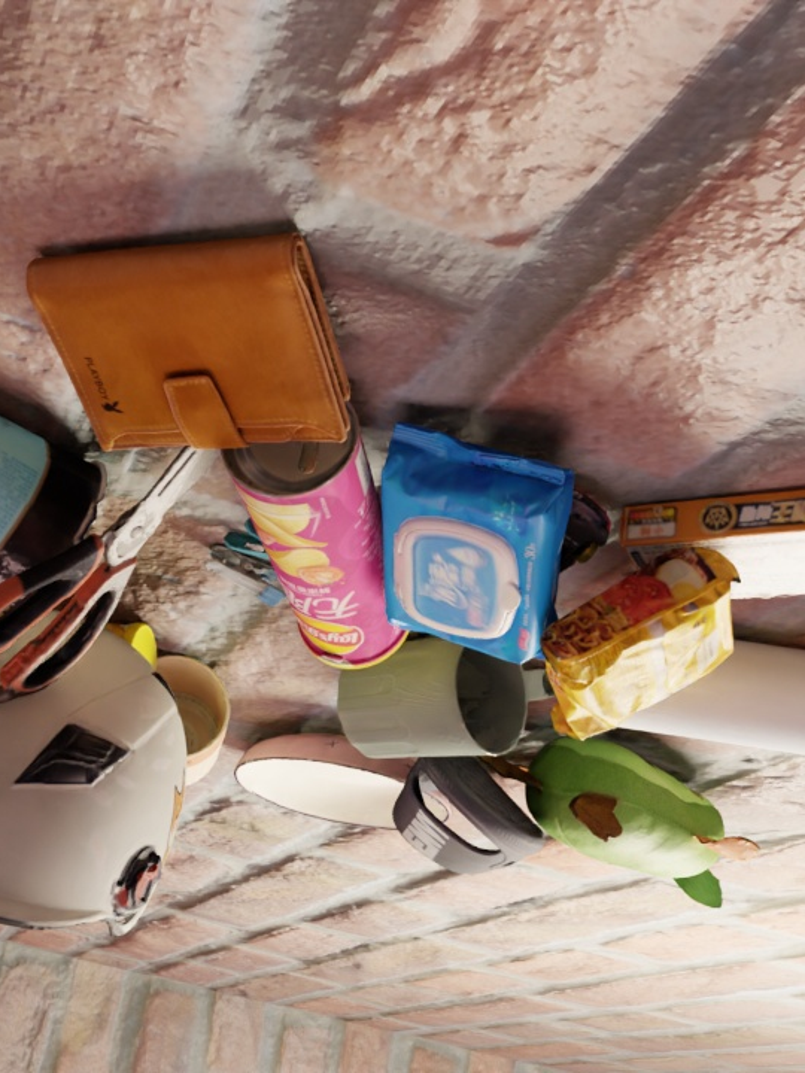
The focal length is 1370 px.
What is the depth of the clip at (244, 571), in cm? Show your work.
Edges: (215, 543), (285, 601)
Actual size parallel to the image plane ≈ 5.8 cm
Size in the image = sqrt((285 - 215)^2 + (601 - 543)^2) = 91 px
Depth = focal length * actual size / size in the image = 1370 * 5.8 / 91 = 87.3 cm
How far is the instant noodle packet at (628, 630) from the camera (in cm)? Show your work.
Edges: (549, 685), (738, 574)
Actual size parallel to the image plane ≈ 11.9 cm
Size in the image = sqrt((738 - 549)^2 + (685 - 574)^2) = 219 px
Depth = focal length * actual size / size in the image = 1370 * 11.9 / 219 = 74.4 cm
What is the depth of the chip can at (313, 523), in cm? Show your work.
Edges: (291, 440), (360, 667)
Actual size parallel to the image plane ≈ 12.9 cm
Size in the image = sqrt((360 - 291)^2 + (667 - 440)^2) = 237 px
Depth = focal length * actual size / size in the image = 1370 * 12.9 / 237 = 74.6 cm
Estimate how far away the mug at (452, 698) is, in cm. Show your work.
Edges: (336, 702), (543, 696)
Actual size parallel to the image plane ≈ 14.3 cm
Size in the image = sqrt((543 - 336)^2 + (702 - 696)^2) = 207 px
Depth = focal length * actual size / size in the image = 1370 * 14.3 / 207 = 94.6 cm
